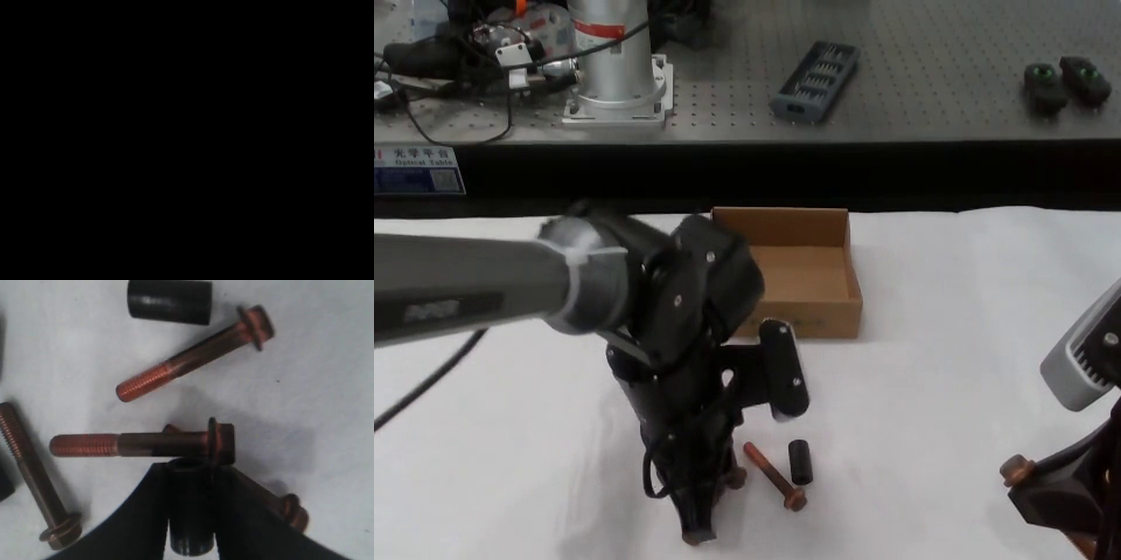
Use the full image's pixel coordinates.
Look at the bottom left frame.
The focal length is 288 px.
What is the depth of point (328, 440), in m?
0.13
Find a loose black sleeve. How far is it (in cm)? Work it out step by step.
Pixel: (170, 301)
Edges: (127, 296), (211, 303)
Apparent span = √((211 - 127)² + (303 - 296)²) = 84 px
True span ≈ 3.1 cm
Distance = focal length · true span / apparent span = 288 · 3.1 / 84 = 10.6 cm
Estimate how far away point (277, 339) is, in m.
0.12
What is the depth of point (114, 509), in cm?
14.3
